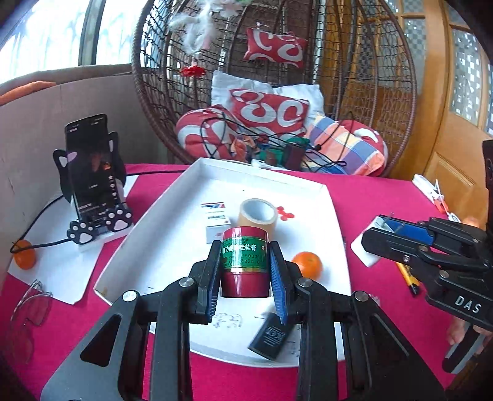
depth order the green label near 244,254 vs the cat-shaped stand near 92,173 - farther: cat-shaped stand
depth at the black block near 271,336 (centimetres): 13.8
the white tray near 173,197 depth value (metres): 0.277
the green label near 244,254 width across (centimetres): 2.5
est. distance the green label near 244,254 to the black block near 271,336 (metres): 0.102
